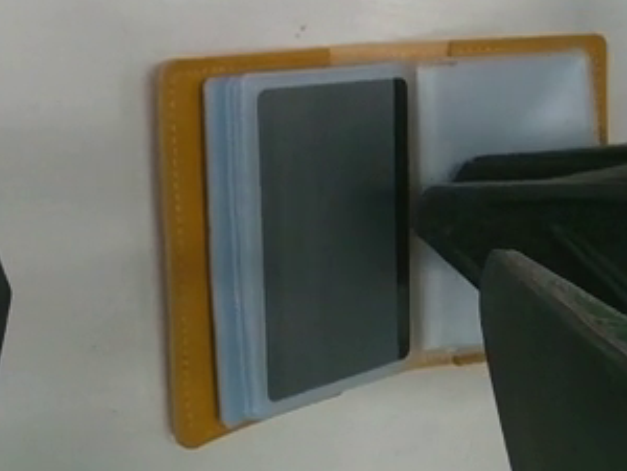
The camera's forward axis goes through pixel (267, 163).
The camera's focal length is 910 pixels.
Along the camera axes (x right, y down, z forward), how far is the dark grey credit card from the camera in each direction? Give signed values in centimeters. 1.8, -1.0, 25.2
